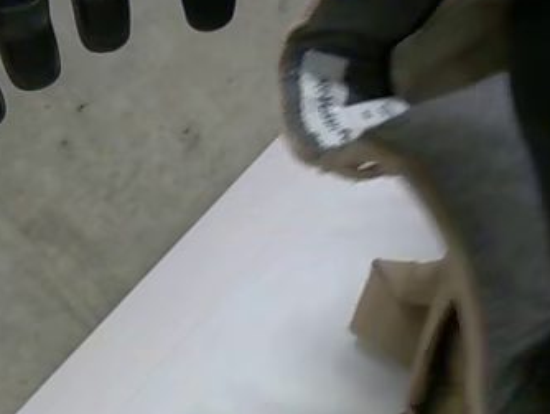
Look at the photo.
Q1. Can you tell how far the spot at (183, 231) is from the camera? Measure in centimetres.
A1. about 69.7 cm

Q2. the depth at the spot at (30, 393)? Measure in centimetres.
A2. about 59.5 cm

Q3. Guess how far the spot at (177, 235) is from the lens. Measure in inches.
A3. about 27.3 in

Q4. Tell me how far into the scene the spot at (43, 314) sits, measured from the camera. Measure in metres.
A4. about 0.607 m

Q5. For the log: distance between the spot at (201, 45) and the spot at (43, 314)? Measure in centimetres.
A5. about 33.4 cm

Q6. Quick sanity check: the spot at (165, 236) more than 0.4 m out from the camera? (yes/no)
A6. yes

